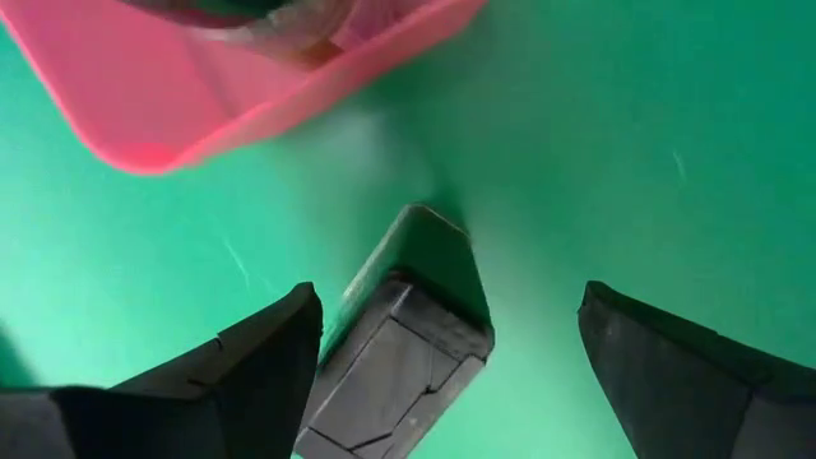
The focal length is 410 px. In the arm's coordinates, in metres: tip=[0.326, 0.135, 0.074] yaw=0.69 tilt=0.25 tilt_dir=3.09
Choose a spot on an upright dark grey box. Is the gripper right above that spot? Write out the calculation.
Upright dark grey box: pixel (402, 344)
Spot straight below the gripper: (450, 305)
Offset right in the picture ≈ -0.009 m
Offset up in the picture ≈ -0.005 m
Picture right, in the arm's axes = (cos(yaw), sin(yaw)) = (cos(0.69), sin(0.69)) = (0.771, 0.637)
Picture up, in the arm's axes = (-sin(yaw), cos(yaw)) = (-0.637, 0.771)
Move = offset right × picture right + offset up × picture up = -0.009 × (0.771, 0.637) + (-0.005) × (-0.637, 0.771) = (-0.004, -0.010) m
Goal = tip + move = (0.326, 0.135) + (-0.004, -0.010) = (0.322, 0.125) m
Length of the move = √((-0.004)² + (-0.010)²) = 0.011 m
Lined up (within 0.02 m)? 0.011 < 0.02, so yes
